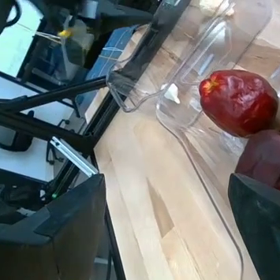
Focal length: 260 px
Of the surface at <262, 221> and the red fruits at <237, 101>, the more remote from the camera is the red fruits at <237, 101>.
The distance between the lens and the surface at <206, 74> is 0.42 m.
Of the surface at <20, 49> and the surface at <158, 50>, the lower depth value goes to the surface at <158, 50>.
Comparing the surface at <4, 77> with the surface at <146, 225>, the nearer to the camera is the surface at <146, 225>.
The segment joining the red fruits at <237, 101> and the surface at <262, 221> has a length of 0.20 m.
